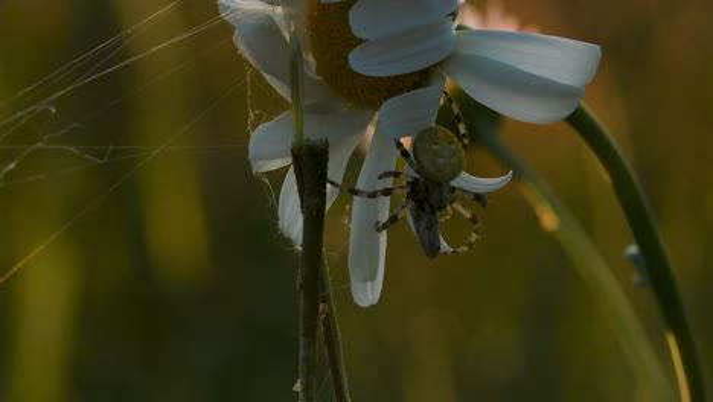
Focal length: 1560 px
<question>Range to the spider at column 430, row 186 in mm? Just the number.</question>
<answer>145</answer>
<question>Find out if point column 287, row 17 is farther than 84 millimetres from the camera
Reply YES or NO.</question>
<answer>YES</answer>
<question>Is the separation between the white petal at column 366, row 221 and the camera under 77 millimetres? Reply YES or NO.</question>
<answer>NO</answer>
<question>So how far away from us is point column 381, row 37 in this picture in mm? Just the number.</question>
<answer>132</answer>
